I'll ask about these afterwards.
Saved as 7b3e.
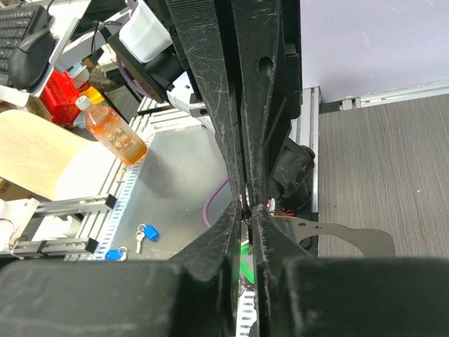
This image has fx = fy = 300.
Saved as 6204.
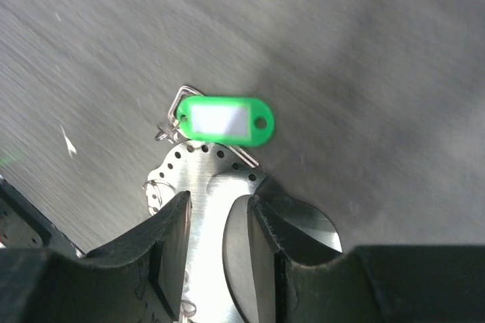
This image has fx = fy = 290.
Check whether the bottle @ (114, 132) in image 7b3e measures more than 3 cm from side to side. Yes.
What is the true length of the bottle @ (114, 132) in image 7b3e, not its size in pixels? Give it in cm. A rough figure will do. The maximum extent of the bottle @ (114, 132) in image 7b3e is roughly 20 cm.
